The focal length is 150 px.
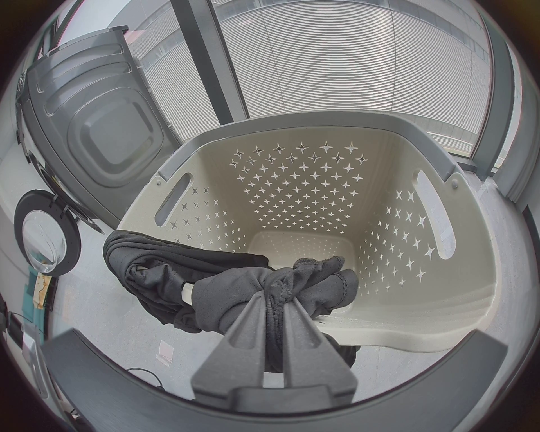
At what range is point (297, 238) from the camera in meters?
0.45

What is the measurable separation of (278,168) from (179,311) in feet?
0.92

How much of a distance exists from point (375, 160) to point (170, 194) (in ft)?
1.13

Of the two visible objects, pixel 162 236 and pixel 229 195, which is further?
pixel 229 195

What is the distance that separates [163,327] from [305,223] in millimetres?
606

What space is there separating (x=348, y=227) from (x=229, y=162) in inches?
13.30

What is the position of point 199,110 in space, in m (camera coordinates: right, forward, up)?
(-0.358, 0.595, 0.529)

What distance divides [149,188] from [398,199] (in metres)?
0.38

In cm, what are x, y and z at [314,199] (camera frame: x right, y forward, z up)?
(10.1, 33.0, 3.6)

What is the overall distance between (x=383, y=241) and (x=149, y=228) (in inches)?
15.37

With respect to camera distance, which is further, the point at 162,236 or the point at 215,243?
the point at 215,243

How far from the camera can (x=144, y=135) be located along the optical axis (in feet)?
1.08

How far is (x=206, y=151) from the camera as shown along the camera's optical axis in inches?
10.36

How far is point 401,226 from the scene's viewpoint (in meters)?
0.17

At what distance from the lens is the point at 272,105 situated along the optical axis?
1.848 ft

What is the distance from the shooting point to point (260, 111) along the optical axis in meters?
0.59

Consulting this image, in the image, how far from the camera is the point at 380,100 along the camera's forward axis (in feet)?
1.41

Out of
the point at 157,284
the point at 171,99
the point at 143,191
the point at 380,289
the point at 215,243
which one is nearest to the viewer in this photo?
the point at 157,284

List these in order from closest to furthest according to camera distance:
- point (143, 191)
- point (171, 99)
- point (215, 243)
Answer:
point (143, 191), point (215, 243), point (171, 99)

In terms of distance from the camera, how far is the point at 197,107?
578 mm

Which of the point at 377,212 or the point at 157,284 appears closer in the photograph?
the point at 157,284

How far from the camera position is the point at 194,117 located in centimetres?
62.5

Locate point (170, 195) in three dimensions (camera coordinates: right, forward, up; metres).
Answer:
(-0.172, 0.221, 0.034)
